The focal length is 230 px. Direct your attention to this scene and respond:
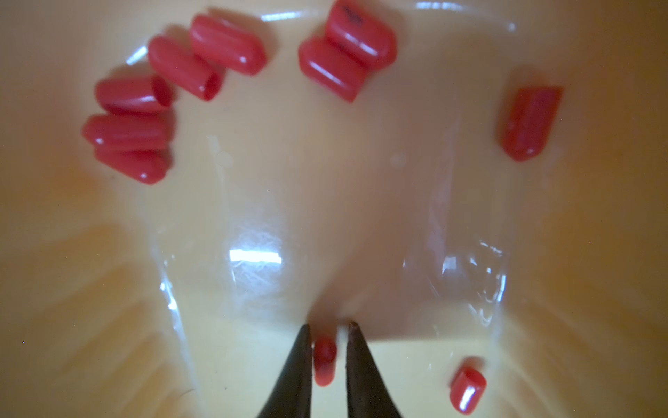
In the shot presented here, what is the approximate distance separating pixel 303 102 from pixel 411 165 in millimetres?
37

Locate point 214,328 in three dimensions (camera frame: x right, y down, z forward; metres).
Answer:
(-0.048, 0.049, 0.099)

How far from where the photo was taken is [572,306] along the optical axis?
71 millimetres

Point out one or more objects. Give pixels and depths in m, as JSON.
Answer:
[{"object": "tenth sleeve", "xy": [324, 356], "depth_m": 0.097}]

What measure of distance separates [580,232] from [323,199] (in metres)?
0.07

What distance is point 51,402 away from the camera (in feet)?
0.21

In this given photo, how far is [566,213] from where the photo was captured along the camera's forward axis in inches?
2.71

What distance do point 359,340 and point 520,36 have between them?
0.319 ft

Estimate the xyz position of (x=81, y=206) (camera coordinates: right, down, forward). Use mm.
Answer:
(-71, 0, 68)

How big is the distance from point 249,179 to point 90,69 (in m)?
0.05

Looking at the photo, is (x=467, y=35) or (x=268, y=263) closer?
(x=467, y=35)

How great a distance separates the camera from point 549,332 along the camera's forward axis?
0.08 m

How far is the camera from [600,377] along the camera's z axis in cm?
6.5

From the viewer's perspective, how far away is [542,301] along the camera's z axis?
0.260ft

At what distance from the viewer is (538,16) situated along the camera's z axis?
0.06 meters

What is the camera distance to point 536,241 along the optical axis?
0.250 feet
